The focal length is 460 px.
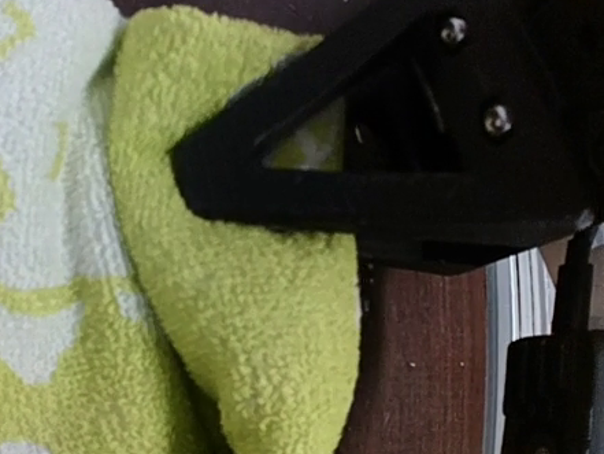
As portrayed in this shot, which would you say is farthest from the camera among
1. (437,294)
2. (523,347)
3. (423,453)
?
(437,294)

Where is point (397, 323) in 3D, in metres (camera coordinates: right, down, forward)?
(0.035, 0.035, 0.164)

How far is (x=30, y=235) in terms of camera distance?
77 mm

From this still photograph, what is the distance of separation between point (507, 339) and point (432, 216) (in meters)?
0.20

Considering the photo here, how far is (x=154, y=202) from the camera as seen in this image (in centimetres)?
8.5

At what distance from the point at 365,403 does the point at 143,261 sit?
0.09 metres

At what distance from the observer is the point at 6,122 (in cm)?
7.5

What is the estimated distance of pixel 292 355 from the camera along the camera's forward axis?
0.08m

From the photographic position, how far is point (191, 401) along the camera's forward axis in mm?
89

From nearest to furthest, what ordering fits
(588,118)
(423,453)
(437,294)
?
1. (588,118)
2. (423,453)
3. (437,294)

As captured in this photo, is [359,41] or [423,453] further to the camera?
[423,453]

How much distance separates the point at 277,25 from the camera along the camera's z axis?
14.7cm

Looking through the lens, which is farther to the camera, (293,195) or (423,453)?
(423,453)

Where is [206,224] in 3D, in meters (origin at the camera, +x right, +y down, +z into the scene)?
(-0.018, -0.001, 0.086)

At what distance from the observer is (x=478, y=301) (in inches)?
8.71

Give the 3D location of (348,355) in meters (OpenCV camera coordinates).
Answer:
(0.009, 0.026, 0.089)

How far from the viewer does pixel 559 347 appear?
99 millimetres

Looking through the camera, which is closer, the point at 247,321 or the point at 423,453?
the point at 247,321

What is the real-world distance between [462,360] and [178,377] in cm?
15.1

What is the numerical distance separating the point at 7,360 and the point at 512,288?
0.857 feet

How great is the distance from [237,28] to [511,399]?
0.12 metres

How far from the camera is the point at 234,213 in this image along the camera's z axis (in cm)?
8.4

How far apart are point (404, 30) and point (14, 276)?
3.52 inches
